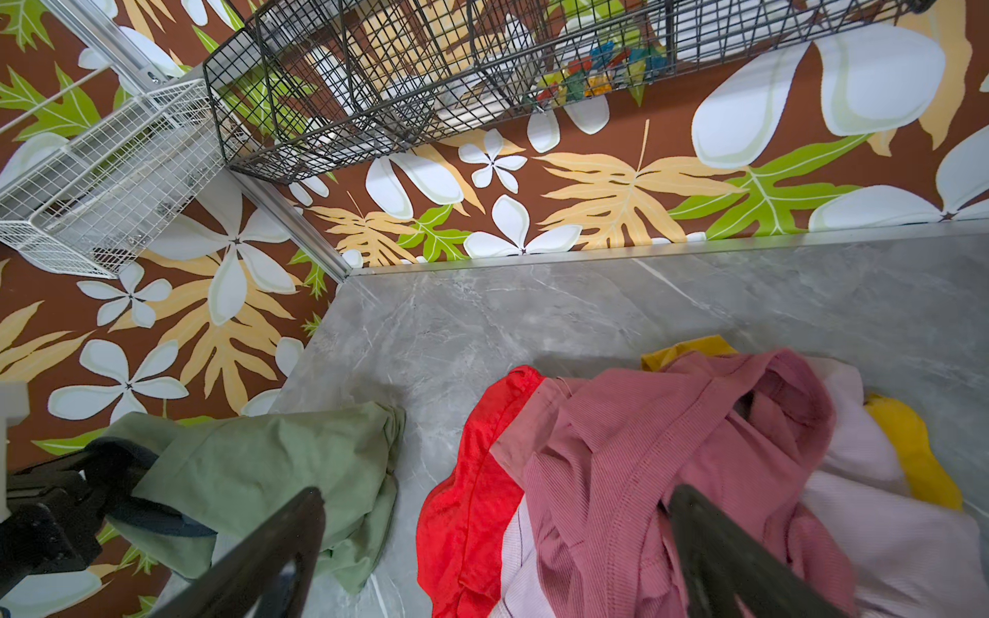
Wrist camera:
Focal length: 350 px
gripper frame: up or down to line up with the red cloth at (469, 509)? down
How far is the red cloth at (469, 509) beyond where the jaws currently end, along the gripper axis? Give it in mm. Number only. 153
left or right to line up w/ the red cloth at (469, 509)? left
